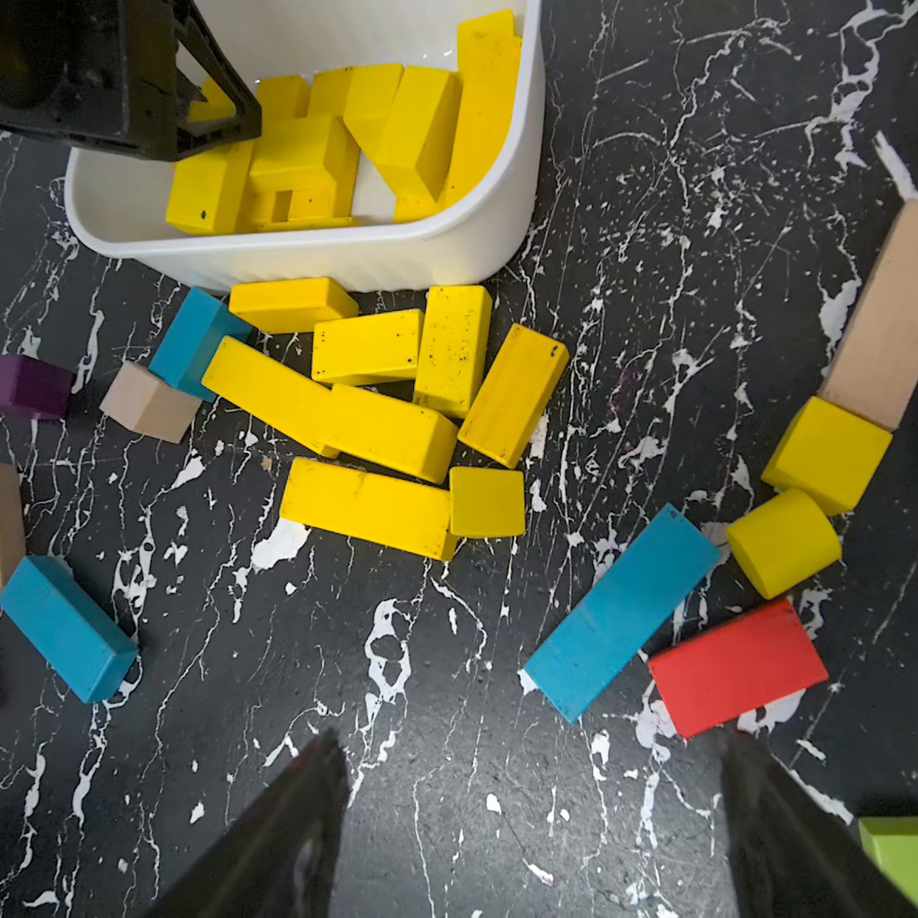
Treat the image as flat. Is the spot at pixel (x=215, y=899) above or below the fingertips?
below
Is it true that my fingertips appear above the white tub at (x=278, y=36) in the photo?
nope
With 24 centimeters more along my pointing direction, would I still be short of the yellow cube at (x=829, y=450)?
nope
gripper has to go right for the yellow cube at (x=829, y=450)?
yep
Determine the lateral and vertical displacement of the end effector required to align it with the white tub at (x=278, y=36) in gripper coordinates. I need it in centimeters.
left by 15.3 centimeters, up by 16.3 centimeters
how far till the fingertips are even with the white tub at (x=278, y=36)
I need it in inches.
~12.2 inches
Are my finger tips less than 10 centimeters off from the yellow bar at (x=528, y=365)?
nope
